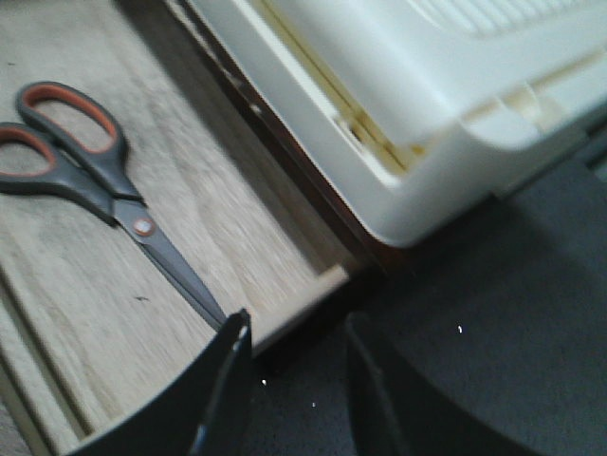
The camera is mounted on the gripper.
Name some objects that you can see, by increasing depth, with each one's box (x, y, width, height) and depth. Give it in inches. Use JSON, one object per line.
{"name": "white plastic container", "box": [190, 0, 417, 246], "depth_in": 6.5}
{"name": "wooden tray", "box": [0, 0, 364, 454], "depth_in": 9.1}
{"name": "gray scissors", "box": [0, 82, 226, 248], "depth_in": 10.5}

